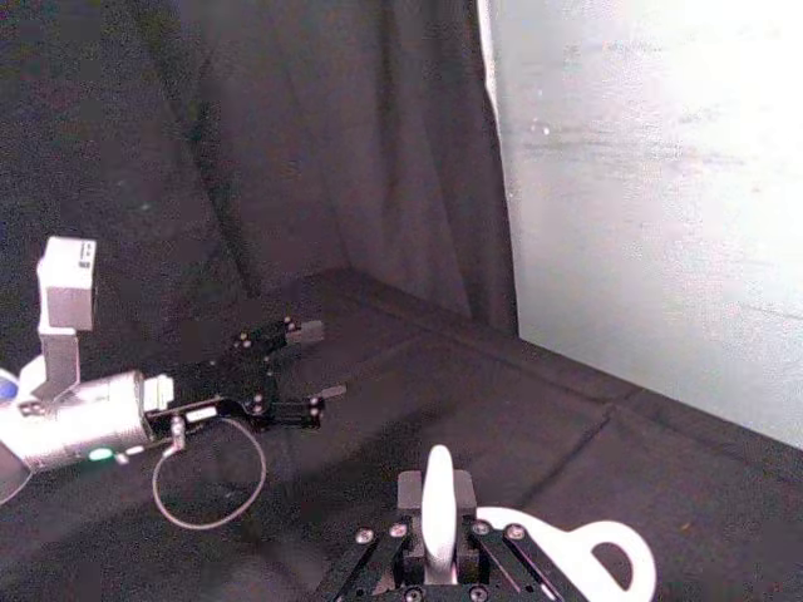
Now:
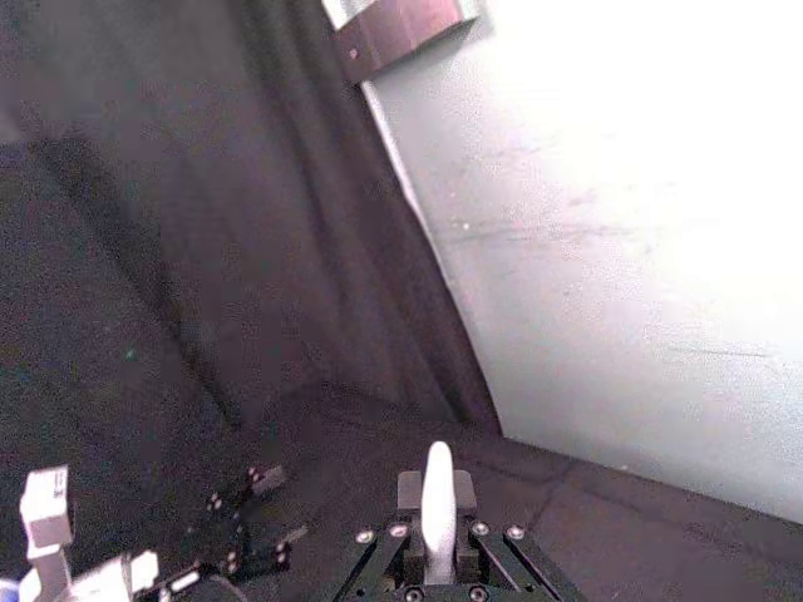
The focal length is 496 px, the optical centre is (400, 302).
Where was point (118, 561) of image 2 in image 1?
[131, 376]
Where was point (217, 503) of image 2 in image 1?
[246, 342]
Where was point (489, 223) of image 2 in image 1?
[573, 132]
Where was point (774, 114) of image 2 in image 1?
out of view
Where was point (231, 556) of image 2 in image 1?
[257, 398]
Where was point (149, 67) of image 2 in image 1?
out of view
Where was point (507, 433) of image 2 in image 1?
hidden
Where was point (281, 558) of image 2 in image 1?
[314, 412]
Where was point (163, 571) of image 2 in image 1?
[179, 397]
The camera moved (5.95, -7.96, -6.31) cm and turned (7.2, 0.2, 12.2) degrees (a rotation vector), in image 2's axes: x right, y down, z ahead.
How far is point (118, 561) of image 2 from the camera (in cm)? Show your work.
Same point in image 1: (131, 376)
Lens distortion: small
Corrected for the turn = (131, 376) rotated by (-7.2, -0.2, -12.2) degrees = (149, 499)
Disparity in y = 499 - 561 = -62 px
Pixels from centre = 499 - 302 = 197 px
Depth = (focal length * move down - pixels from centre * move ahead) / disparity = (496 * (-7.96) - 197 * (-6.31)) / (-62) = (-3948.16 - (-1243.07)) / (-62) = -2705.09 / (-62) = 43.6 cm
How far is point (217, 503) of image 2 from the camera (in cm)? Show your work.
Same point in image 1: (246, 342)
Lens distortion: small
Corrected for the turn = (246, 342) rotated by (-7.2, -0.2, -12.2) degrees = (260, 438)
Disparity in y = 438 - 503 = -65 px
Pixels from centre = 438 - 302 = 136 px
Depth = (focal length * move down - pixels from centre * move ahead) / disparity = (496 * (-7.96) - 136 * (-6.31)) / (-65) = (-3948.16 - (-858.16)) / (-65) = -3090 / (-65) = 47.5 cm
